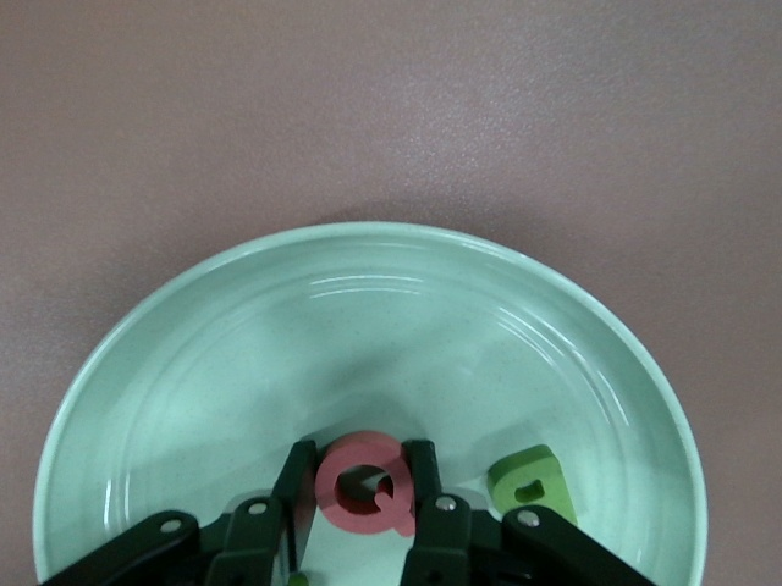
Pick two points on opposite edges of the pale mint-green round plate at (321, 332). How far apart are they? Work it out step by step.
Actual size ≈ 16.9 cm
Opposite edges: (65, 399), (679, 405)
Size in pixels = sqrt((679 - 65)^2 + (405 - 399)^2) = 614 px
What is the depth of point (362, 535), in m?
0.16
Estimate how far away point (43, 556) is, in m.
0.14
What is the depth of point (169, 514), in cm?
11.0
